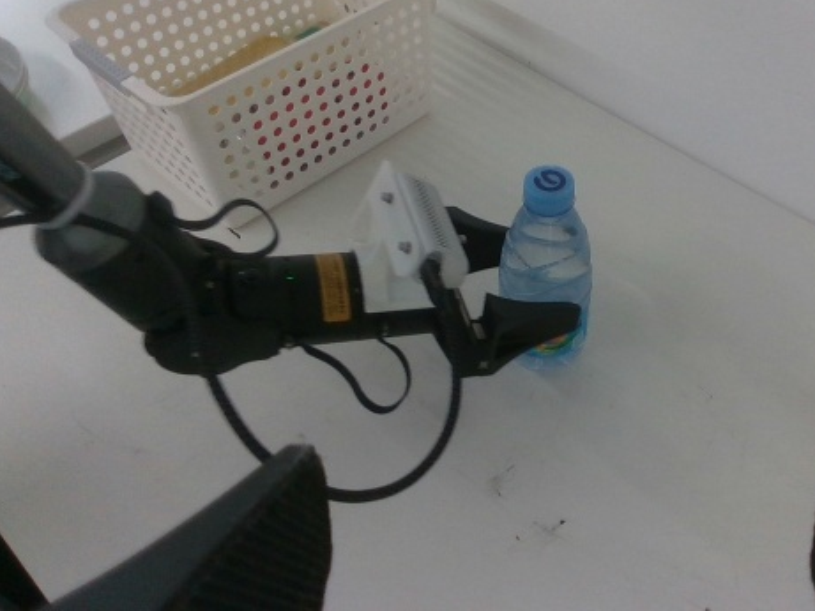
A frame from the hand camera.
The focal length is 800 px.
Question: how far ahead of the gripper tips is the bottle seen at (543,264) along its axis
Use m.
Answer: 0.372

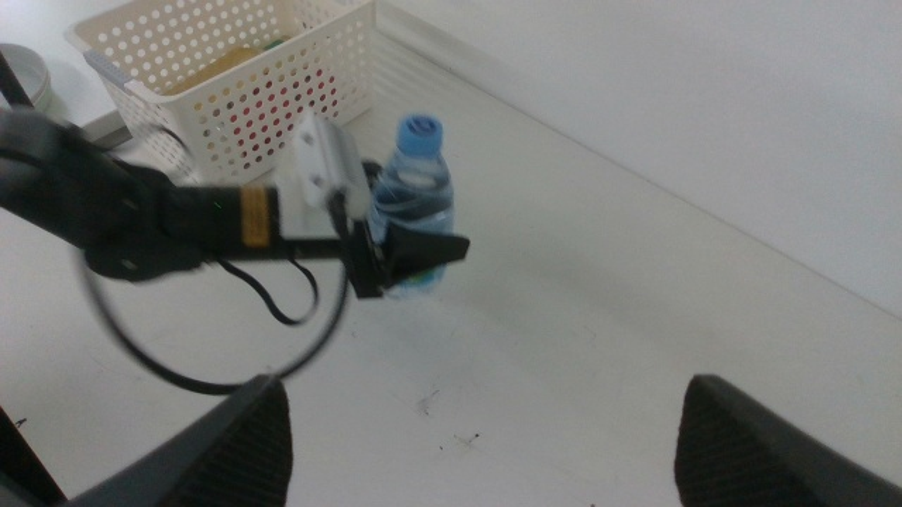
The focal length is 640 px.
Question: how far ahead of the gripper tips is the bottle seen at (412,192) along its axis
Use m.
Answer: 0.337

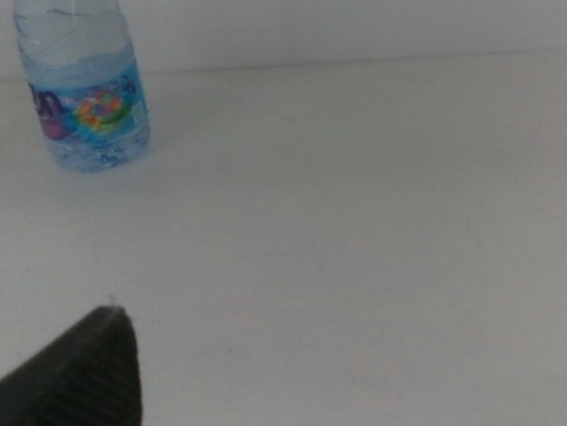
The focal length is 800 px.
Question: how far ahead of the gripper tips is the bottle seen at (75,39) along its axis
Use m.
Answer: 0.368

